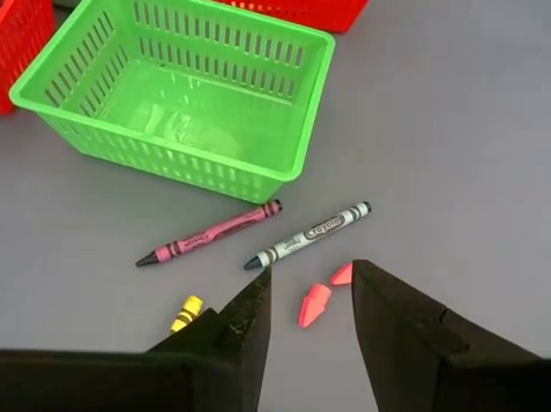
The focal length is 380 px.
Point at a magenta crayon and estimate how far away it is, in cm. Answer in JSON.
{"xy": [207, 236], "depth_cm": 21.7}
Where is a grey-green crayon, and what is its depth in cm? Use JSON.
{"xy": [307, 234], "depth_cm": 22.5}
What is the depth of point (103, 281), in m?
0.207
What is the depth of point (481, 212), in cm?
25.5
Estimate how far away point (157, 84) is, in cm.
26.8
